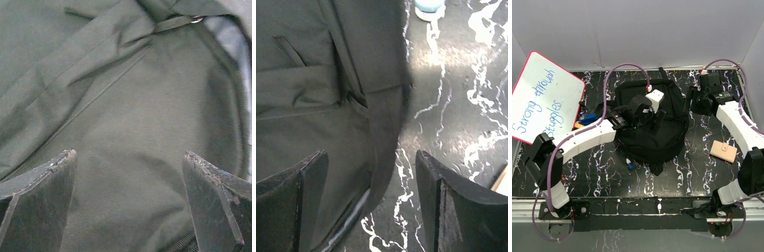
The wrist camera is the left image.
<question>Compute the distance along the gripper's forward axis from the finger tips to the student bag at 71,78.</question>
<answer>The student bag at 71,78: 0.090 m.</answer>
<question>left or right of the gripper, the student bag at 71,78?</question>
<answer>Easy: left.</answer>
